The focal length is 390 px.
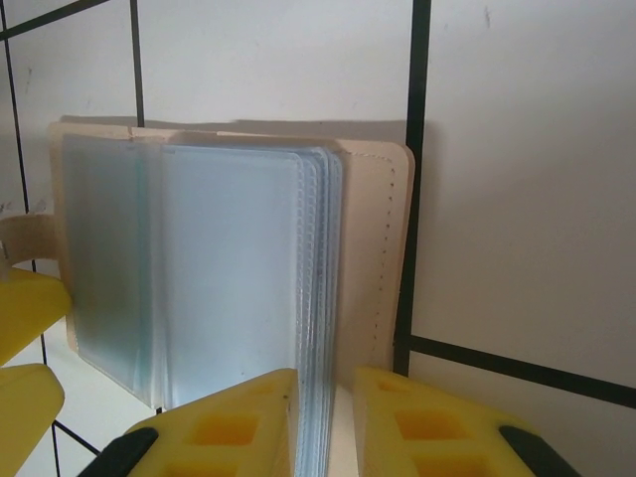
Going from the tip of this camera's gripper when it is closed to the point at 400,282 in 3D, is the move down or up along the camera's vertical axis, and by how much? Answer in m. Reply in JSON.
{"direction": "up", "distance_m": 0.025}

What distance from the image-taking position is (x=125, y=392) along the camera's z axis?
0.556 feet

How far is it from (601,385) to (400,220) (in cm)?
4.9

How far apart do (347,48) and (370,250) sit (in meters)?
0.048

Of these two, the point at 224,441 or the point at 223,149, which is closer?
the point at 224,441

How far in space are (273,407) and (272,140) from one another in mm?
66

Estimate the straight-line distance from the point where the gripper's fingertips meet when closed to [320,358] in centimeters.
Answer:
0.8

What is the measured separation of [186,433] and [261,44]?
9.3 centimetres

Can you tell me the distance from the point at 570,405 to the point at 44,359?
242mm

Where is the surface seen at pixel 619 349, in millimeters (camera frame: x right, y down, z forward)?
(55, 20, 71)

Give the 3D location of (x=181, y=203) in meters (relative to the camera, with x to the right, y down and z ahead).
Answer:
(-0.041, -0.012, 0.118)

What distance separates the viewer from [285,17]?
99mm

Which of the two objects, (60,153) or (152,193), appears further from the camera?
(60,153)

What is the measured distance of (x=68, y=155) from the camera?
16.1cm

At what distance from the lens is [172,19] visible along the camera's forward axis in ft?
0.396

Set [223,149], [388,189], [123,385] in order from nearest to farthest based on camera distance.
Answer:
[388,189] < [223,149] < [123,385]

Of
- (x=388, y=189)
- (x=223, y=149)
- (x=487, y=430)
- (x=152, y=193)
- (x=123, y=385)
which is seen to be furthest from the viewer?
(x=123, y=385)

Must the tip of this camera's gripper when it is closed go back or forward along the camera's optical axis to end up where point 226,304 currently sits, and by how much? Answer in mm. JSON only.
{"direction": "forward", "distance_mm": 21}

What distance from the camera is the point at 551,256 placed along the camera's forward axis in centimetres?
7.5

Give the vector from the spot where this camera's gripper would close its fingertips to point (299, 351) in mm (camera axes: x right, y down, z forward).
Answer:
(-7, -6, 9)

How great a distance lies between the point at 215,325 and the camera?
0.118 meters

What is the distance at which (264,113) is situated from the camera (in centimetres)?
10.7

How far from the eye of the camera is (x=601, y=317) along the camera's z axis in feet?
0.236

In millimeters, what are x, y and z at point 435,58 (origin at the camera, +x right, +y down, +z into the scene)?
(25, -38, 81)

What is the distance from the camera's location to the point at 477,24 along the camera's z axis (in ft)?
0.249

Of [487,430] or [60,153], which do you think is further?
[60,153]
